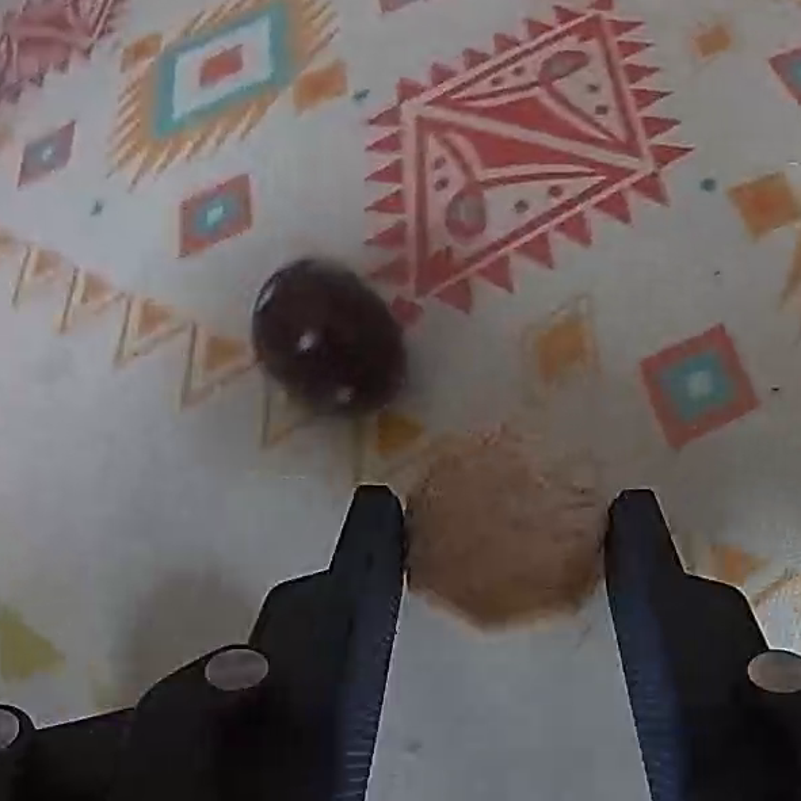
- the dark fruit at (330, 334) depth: 133 millimeters
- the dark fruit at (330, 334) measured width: 30 millimeters
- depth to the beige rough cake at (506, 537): 122 millimeters
